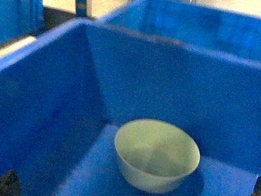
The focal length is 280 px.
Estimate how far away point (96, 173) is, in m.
0.400
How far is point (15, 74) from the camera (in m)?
0.293
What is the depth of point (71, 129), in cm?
46.7
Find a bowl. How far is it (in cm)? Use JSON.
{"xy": [156, 155], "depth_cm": 44.5}
